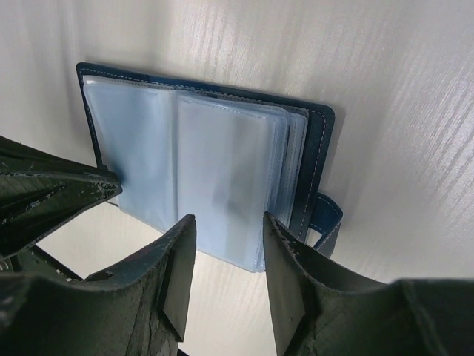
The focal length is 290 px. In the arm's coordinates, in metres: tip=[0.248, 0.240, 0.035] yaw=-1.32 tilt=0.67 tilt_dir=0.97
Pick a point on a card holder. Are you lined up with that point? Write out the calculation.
Card holder: pixel (298, 119)
Going straight down, the gripper lands at: (239, 210)
Error right in the picture ~ 0.028 m
Error up in the picture ~ 0.052 m
Picture right, in the arm's axes = (cos(yaw), sin(yaw)) = (cos(-1.32), sin(-1.32)) = (0.248, -0.969)
Picture up, in the arm's axes = (-sin(yaw), cos(yaw)) = (0.969, 0.248)
Move = error right * picture right + error up * picture up = 0.028 * (0.248, -0.969) + 0.052 * (0.969, 0.248) = (0.057, -0.014) m
Target = tip + move = (0.248, 0.240) + (0.057, -0.014) = (0.305, 0.226) m
Distance to move = sqrt(0.057**2 + (-0.014)**2) = 0.059 m
Lined up (within 0.02 m)? 0.059 >= 0.02, so no
